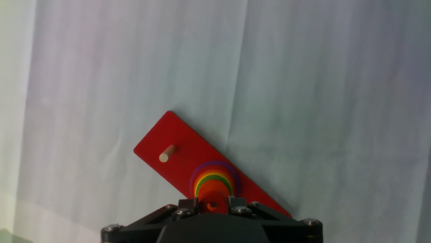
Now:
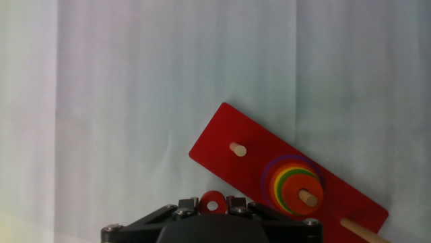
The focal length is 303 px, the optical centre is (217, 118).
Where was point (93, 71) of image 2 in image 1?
[61, 70]
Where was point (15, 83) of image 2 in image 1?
out of view
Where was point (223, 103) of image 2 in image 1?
[168, 111]
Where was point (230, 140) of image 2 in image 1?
[170, 143]
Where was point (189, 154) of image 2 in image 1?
[134, 150]
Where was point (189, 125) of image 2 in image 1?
[138, 125]
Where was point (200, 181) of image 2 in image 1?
[142, 174]
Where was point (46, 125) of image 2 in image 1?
[17, 110]
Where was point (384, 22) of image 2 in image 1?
[316, 59]
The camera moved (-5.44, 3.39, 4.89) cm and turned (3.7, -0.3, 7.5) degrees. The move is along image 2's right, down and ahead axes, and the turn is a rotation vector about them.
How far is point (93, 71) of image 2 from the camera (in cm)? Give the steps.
In image 1: (61, 70)
Lens distortion: small
Corrected for the turn = (61, 70) rotated by (-3.7, 0.3, -7.5) degrees = (60, 110)
Shift in y = 110 − 71 = 39 px
Pixels from centre = 110 − 118 = -8 px
Depth = (focal length × move down − pixels from centre × move ahead) / shift = (303 × 3.39 − (-8) × 4.89) / 39 = (1027.17 − (-39.12)) / 39 = 1066.29 / 39 = 27.3 cm
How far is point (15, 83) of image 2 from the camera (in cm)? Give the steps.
In image 1: out of view, so can't triangulate
Depth by eye ≈ 27.4 cm
